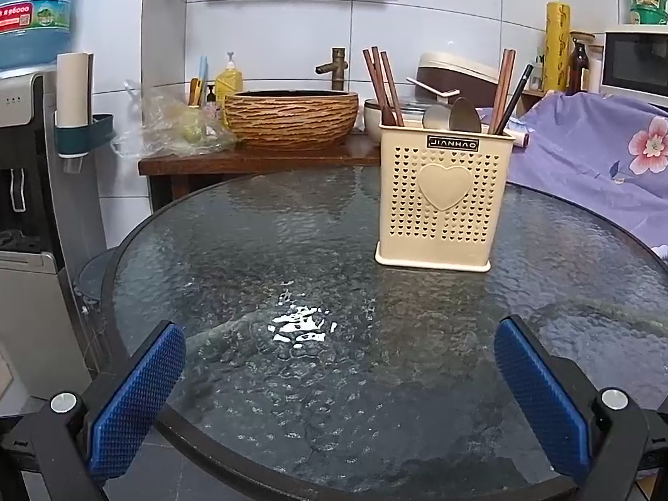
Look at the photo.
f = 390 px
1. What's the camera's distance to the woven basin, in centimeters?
93.1 cm
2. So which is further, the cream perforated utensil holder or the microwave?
the microwave
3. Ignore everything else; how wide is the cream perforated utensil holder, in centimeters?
13.1 cm
